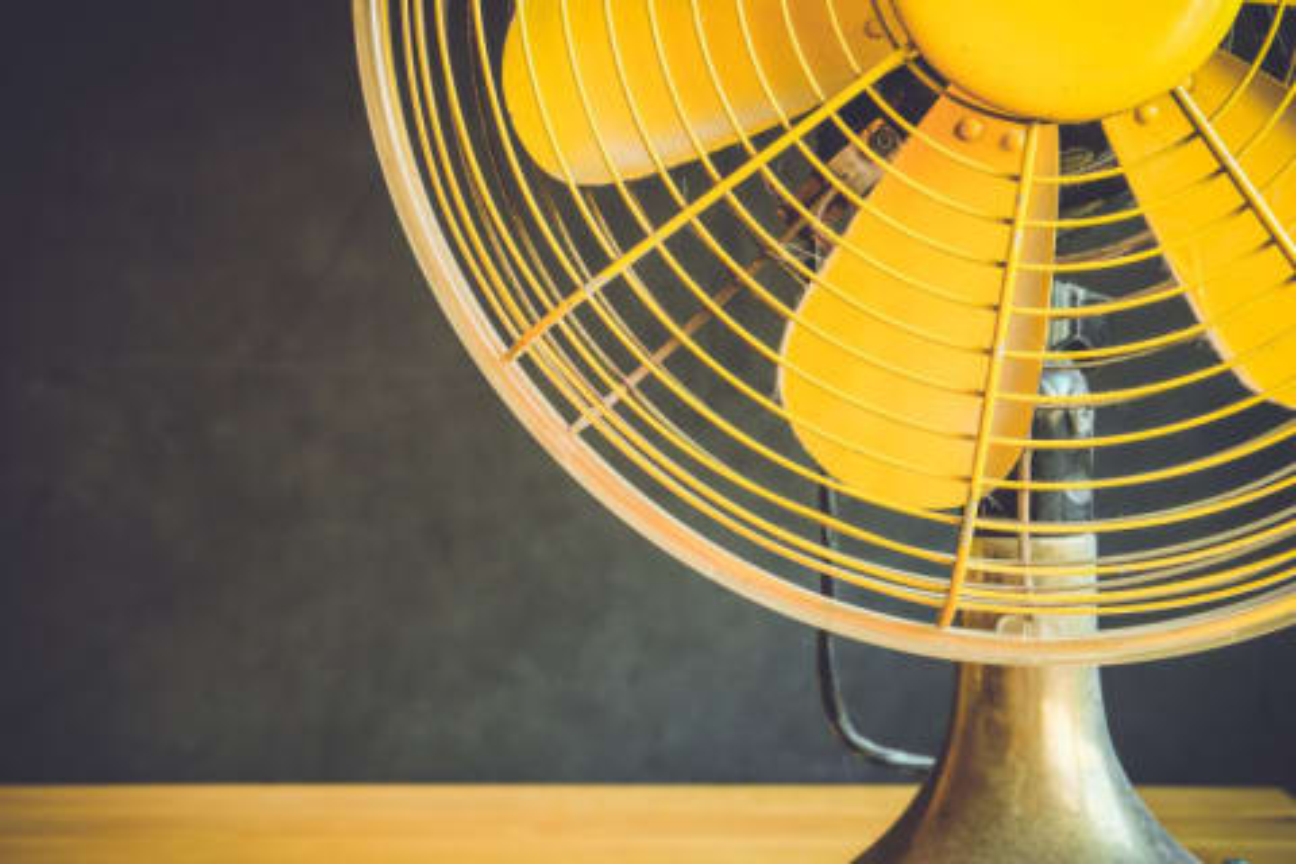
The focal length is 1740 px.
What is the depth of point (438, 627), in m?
0.773
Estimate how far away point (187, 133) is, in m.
0.764
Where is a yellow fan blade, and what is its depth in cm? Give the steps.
Position in the image: (932, 317)
Edge pixels: (868, 495), (992, 122)
Span in the image = sqrt((992 - 868)^2 + (495 - 122)^2) = 393 px
Actual span: about 11.8 cm
Depth = focal length * actual span / span in the image = 1740 * 11.8 / 393 = 52.2 cm
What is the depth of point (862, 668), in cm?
76.8
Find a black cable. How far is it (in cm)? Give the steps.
Position in the image: (832, 679)
Edge pixels: (819, 487), (873, 762)
Span in the image = sqrt((873 - 819)^2 + (762 - 487)^2) = 280 px
Actual span: about 10.7 cm
Depth = focal length * actual span / span in the image = 1740 * 10.7 / 280 = 66.5 cm
